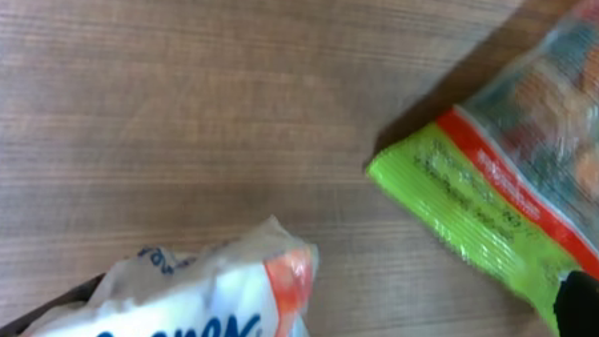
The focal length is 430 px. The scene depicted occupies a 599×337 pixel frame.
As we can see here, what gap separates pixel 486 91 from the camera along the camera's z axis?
5.20 inches

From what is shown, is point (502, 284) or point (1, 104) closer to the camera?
point (1, 104)

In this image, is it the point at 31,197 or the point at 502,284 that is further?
the point at 502,284

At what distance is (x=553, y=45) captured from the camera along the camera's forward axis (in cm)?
12.9

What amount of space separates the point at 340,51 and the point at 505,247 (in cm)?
9.3

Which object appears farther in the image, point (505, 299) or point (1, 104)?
point (505, 299)

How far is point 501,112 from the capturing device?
0.415 feet

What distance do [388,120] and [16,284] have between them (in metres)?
0.118

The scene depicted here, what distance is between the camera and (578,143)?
12.2 centimetres

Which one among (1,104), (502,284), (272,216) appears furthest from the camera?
(502,284)

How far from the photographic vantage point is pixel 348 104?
0.442 feet

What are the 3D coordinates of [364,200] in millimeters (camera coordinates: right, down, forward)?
(22, 11, 147)

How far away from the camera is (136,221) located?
0.132 metres

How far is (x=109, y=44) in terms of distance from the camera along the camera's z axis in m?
0.115

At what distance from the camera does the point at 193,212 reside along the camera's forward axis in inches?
5.32

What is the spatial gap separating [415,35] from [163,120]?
0.263 feet

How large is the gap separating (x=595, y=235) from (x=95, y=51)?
0.524ft

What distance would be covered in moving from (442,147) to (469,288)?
0.240 ft

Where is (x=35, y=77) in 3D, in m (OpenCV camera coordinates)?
(-0.066, -0.023, 0.114)

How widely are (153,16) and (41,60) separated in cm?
2.9

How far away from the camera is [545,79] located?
0.125 metres

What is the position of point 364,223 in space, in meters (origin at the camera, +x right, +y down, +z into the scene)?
(0.023, 0.019, 0.150)

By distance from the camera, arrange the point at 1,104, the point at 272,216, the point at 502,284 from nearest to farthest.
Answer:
the point at 1,104, the point at 272,216, the point at 502,284
